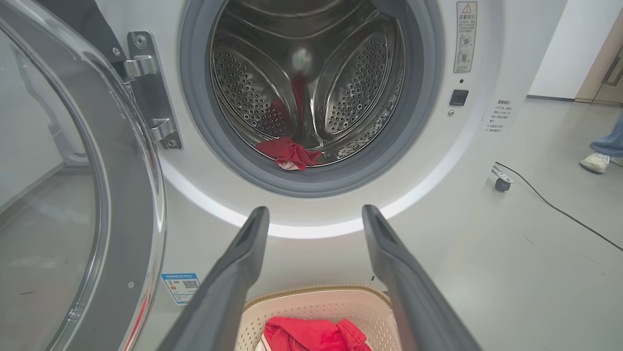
[request] How far does pixel <121, 206> lie from the point of view of this shot?
a. 2.3 inches
b. 4.2 inches
c. 7.8 inches
[reply] c. 7.8 inches
[request] So which is further, pixel <485, 77> or pixel <129, 228>?
a. pixel <129, 228>
b. pixel <485, 77>
[reply] b. pixel <485, 77>
[request] Which one's further back, pixel <383, 238> or pixel <526, 192>?
a. pixel <526, 192>
b. pixel <383, 238>
[reply] a. pixel <526, 192>
[request] Work out whether pixel <419, 180> or pixel <164, 315> is the more distant one.
a. pixel <164, 315>
b. pixel <419, 180>
[reply] a. pixel <164, 315>
